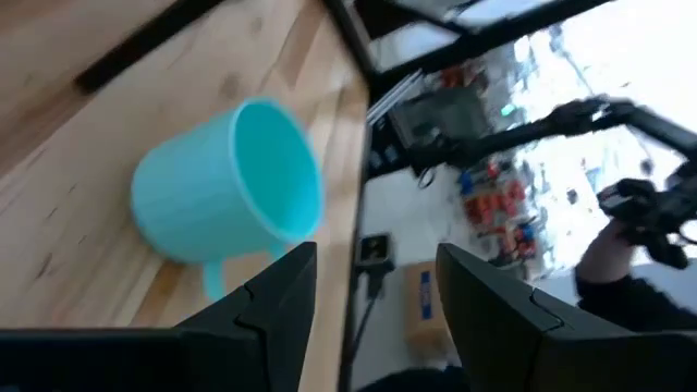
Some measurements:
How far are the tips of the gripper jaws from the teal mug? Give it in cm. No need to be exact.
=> Approx. 10 centimeters
